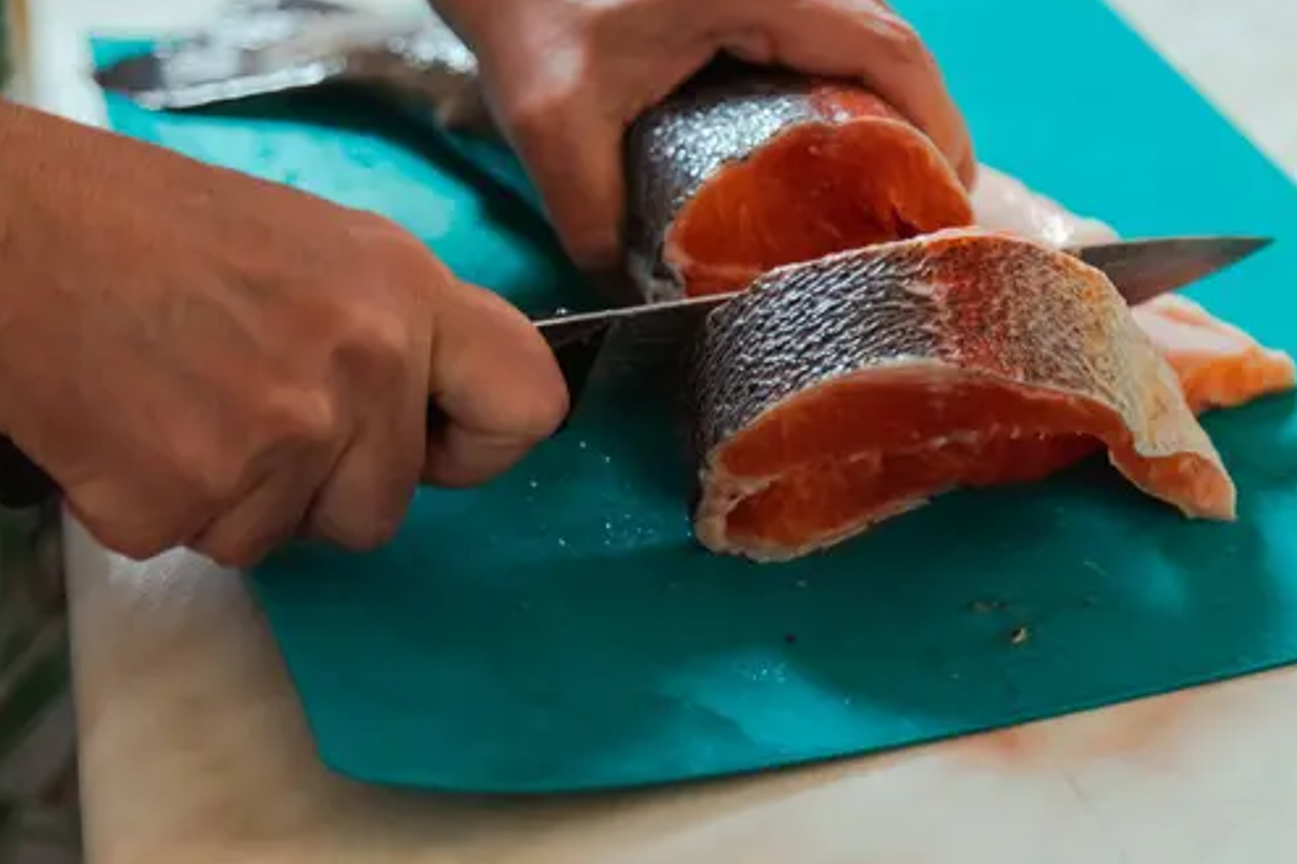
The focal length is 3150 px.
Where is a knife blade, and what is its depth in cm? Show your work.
Position in the image: (1109, 258)
Opposite edges: (542, 332), (1266, 242)
Apparent size = sqrt((1266 - 542)^2 + (332 - 242)^2) = 730 px
Real size: about 18.5 cm
Distance = focal length * real size / apparent size = 3150 * 18.5 / 730 = 79.8 cm
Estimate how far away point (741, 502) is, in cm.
74.5
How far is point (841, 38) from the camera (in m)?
0.81
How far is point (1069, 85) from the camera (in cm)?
94.0
